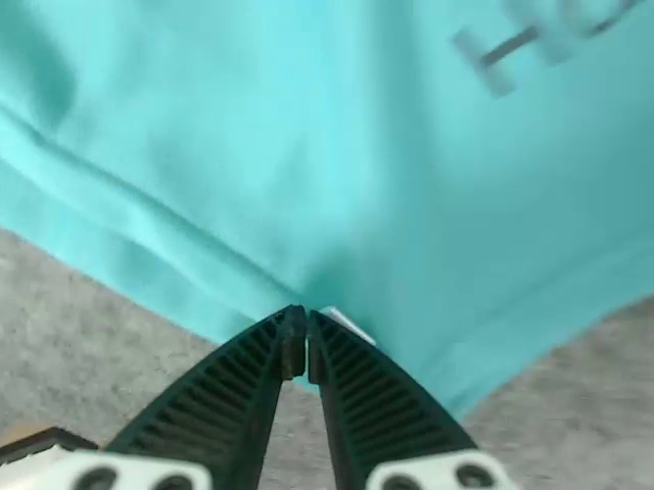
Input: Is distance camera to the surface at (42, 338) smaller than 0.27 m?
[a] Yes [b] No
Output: a
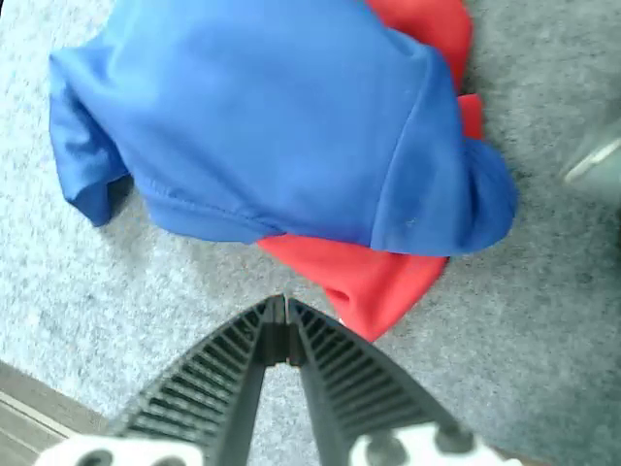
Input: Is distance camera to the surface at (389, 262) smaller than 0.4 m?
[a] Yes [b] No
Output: a
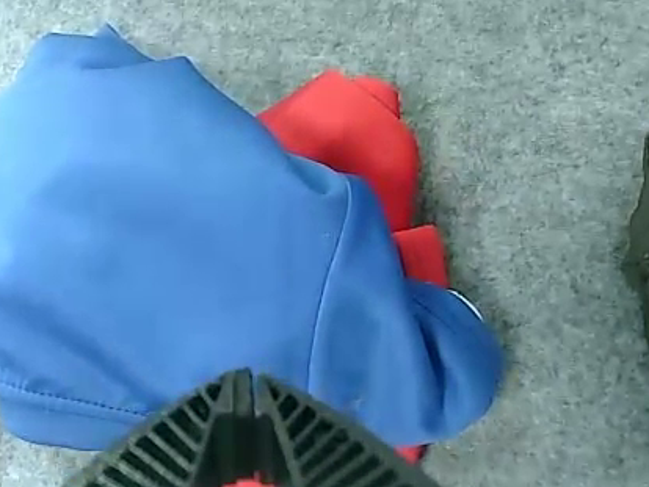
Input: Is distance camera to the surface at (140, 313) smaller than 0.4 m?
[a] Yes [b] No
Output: a
